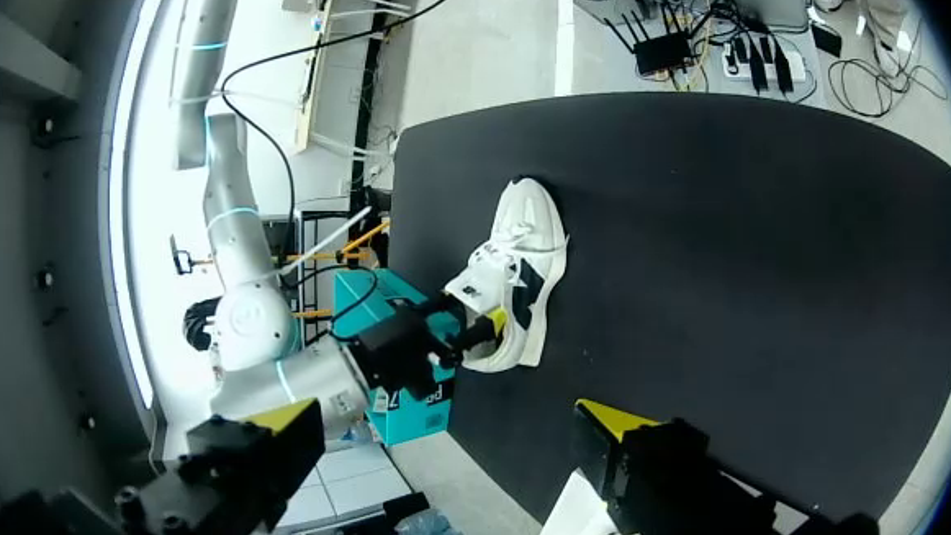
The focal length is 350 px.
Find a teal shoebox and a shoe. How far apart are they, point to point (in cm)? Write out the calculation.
Teal shoebox: pixel (400, 416), depth ≈ 67.9 cm
Shoe: pixel (509, 277), depth ≈ 46.0 cm
Difference in the image plane ≈ 33.6 cm
Depth difference = 67.9 - 46.0 = 21.9 cm
Distance = √(difference in the image plane² + depth difference²) = √(33.6² + 21.9²) = 40.1 cm
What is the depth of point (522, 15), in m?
1.386
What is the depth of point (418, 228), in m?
0.823
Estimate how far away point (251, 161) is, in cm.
266.9
